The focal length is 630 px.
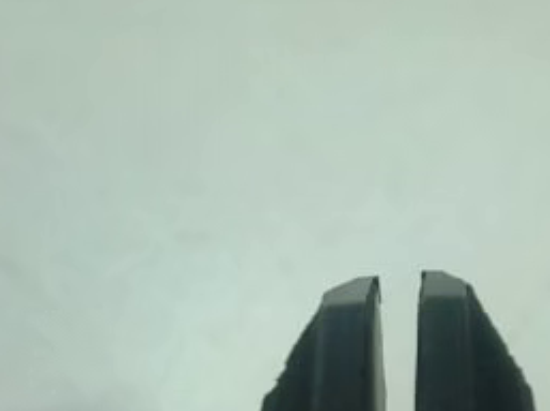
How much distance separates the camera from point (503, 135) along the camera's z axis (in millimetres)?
322

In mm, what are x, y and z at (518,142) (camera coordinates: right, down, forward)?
(127, -34, 326)

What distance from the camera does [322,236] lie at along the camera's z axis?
229 mm

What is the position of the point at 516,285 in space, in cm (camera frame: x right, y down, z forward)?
(11.1, 3.5, 27.9)

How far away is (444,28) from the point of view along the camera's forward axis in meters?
0.328

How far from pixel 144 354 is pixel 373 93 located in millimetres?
153

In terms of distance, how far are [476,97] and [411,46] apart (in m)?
0.043

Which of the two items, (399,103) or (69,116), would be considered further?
(399,103)

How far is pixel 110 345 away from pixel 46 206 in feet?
0.133

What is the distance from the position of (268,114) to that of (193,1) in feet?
0.148

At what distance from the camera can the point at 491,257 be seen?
277 millimetres

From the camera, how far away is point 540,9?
0.401 m

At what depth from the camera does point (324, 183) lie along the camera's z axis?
0.791 feet

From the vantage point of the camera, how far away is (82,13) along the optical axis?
218 mm

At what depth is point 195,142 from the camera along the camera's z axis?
21.9 centimetres

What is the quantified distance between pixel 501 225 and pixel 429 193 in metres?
0.047

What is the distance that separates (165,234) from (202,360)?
0.039 meters

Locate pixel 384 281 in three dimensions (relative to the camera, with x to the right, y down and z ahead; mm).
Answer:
(40, 28, 236)

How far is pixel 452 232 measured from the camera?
0.269 metres
